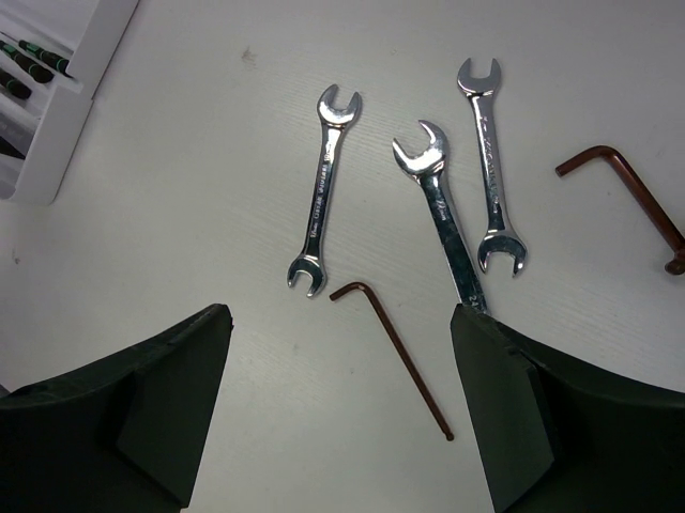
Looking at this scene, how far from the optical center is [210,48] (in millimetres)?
408

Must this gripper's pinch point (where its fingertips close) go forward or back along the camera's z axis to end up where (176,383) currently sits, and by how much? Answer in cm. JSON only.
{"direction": "back", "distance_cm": 4.6}

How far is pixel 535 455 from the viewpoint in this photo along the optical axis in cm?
8.3

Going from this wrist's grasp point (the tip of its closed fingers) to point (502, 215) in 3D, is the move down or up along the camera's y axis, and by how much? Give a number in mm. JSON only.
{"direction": "up", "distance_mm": 50}

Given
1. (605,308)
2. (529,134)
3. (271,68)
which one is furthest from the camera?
(271,68)

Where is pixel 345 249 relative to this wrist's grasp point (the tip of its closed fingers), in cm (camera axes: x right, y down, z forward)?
(0.5, -2.5, 20.5)

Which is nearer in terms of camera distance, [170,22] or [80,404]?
[80,404]

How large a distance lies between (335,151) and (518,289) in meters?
0.184

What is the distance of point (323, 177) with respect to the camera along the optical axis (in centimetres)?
36.1

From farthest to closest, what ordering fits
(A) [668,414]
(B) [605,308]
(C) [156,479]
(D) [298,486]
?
(D) [298,486]
(B) [605,308]
(C) [156,479]
(A) [668,414]

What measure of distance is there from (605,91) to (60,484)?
0.365 metres

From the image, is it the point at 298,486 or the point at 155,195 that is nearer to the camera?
the point at 298,486

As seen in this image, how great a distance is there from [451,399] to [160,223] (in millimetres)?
313

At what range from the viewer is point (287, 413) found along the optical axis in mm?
363

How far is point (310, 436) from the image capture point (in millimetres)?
355

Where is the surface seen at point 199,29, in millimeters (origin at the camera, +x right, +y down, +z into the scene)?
(-138, -224, 414)

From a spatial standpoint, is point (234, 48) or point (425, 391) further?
point (234, 48)

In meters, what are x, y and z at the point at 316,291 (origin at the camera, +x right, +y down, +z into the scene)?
(-0.019, 0.031, 0.358)

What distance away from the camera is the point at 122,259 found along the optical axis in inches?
16.89

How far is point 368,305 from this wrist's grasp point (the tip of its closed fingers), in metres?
0.199

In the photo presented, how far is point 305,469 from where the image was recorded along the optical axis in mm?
355

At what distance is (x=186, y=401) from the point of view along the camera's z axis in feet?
0.357

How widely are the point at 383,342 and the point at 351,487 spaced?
12.2 centimetres

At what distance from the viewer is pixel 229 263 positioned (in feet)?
1.276

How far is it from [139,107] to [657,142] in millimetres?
456

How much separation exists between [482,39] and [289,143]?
17.8cm

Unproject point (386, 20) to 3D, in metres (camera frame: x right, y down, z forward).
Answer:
(0.041, -0.198, 0.353)
